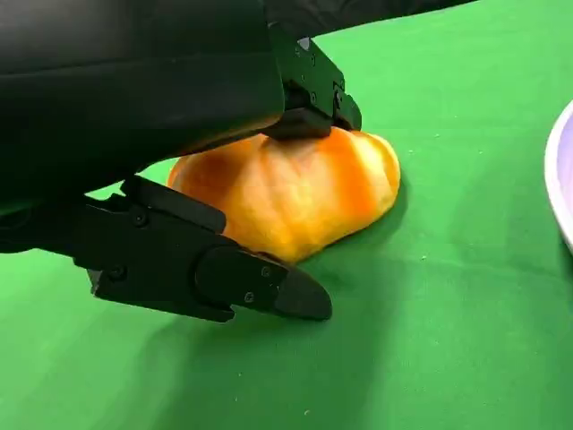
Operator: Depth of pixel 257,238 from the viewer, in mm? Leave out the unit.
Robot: 151
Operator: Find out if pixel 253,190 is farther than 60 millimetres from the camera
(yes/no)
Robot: yes
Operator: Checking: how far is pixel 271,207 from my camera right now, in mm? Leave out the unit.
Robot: 148
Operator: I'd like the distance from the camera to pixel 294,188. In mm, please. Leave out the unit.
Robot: 147
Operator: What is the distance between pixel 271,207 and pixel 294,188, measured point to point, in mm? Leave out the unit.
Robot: 12
